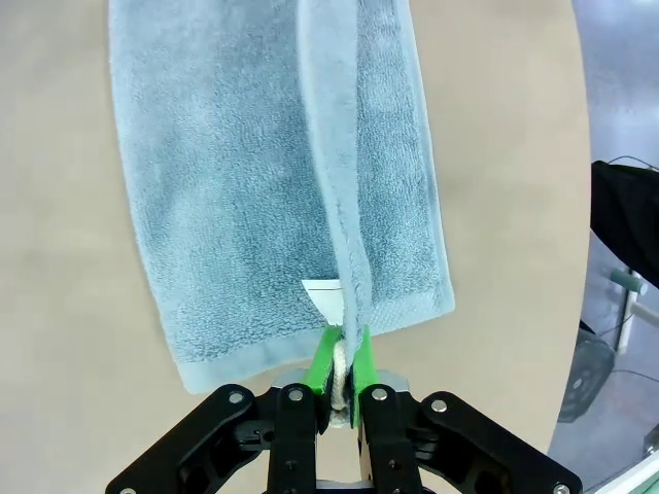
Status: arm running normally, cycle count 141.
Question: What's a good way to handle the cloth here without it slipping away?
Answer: Pinch it firmly along its edge and lift slowly so the fabric doesn't slide out.

Question: Estimate how far the towel @ (238, 175) lies from the surface at (38, 51) in the physical scene. Round it.
Answer: 0.15 m

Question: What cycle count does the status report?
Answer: The reported cycle count is 141.

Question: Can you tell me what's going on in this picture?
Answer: A black gripper with green fingertips is pinching a light blue towel on a tan table, with a grey floor and some dark items off to the right.

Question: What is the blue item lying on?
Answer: It is lying on a tan tabletop.

